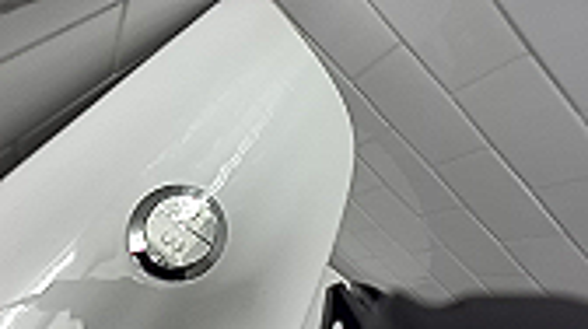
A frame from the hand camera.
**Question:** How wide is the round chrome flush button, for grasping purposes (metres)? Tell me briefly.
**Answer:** Roughly 0.055 meters.

